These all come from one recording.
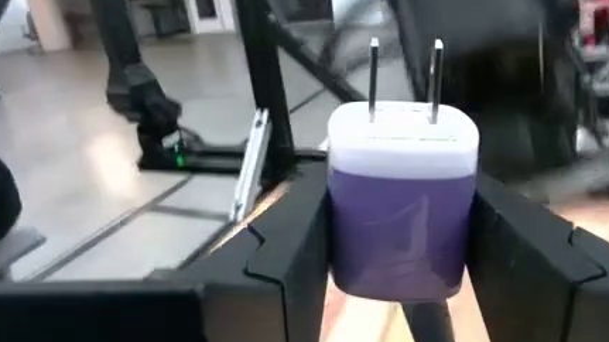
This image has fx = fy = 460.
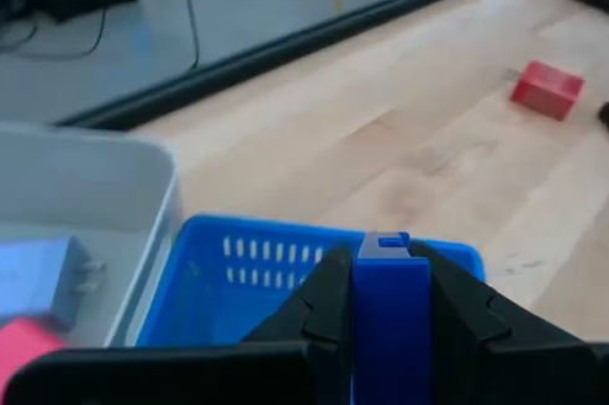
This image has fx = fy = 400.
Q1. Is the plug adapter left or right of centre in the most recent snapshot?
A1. left

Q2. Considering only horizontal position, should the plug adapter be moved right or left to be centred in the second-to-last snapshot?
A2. left

